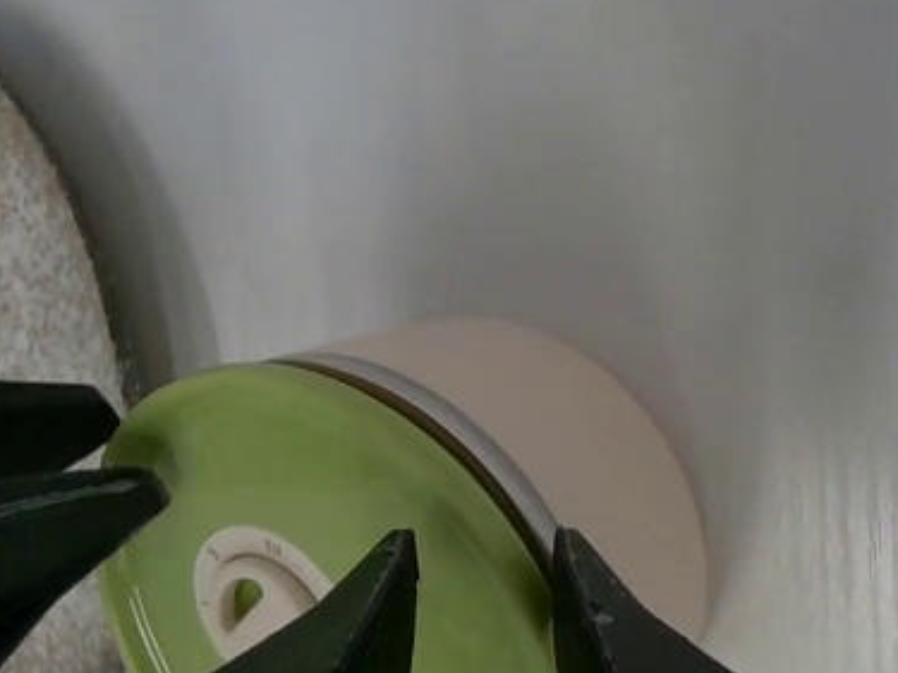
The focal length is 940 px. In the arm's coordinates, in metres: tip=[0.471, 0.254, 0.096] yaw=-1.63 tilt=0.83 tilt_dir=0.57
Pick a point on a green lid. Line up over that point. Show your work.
Green lid: at (281, 456)
Going straight down, the gripper lands at: (483, 540)
Error right in the image ≈ -0.042 m
Error up in the image ≈ 0.008 m
Image right, in the arm's axes = (cos(yaw), sin(yaw)) = (cos(-1.63), sin(-1.63)) = (-0.059, -0.998)
Image up, in the arm's axes = (-sin(yaw), cos(yaw)) = (0.998, -0.059)
Move = error right · image right + error up · image up = -0.042 · (-0.059, -0.998) + 0.008 · (0.998, -0.059) = (0.010, 0.041) m
Target = tip + move = (0.471, 0.254) + (0.010, 0.041) = (0.481, 0.295) m
Distance to move = √(0.010² + 0.041²) = 0.042 m
Already lined up (within 0.02 m)? 0.042 ≥ 0.02, so no
